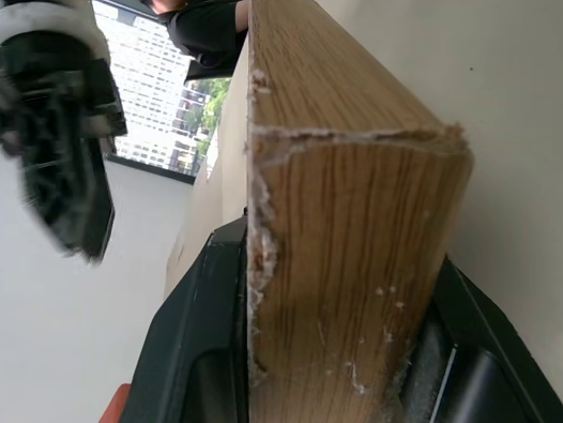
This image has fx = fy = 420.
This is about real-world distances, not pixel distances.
- distance between the spot at column 93, row 45 and the spot at column 31, row 69: 0.043 meters
- distance the spot at column 333, row 362 to the spot at column 368, row 414: 0.017 meters
- the spot at column 31, row 69 depth estimate: 0.186 meters
